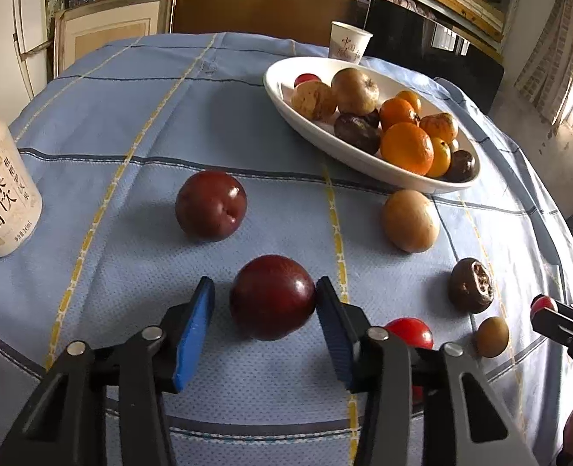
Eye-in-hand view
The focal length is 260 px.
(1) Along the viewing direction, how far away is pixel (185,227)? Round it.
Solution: Looks like 13 cm.
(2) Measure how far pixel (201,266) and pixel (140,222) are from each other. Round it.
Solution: It comes to 5 cm.
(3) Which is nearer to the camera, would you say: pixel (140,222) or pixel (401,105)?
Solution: Pixel (140,222), by the look of it.
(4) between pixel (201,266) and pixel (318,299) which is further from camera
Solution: Pixel (201,266) is deeper.
